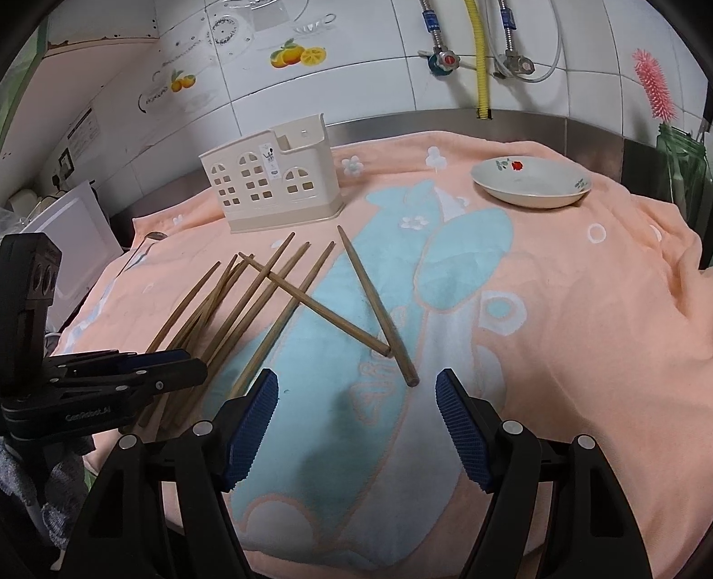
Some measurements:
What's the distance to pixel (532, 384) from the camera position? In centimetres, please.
13.2 cm
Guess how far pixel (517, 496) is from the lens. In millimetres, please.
43 mm
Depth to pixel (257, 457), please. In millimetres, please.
137 mm
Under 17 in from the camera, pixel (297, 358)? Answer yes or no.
yes
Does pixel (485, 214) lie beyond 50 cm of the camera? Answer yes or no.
no
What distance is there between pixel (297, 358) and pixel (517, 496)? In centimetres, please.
17.1 cm
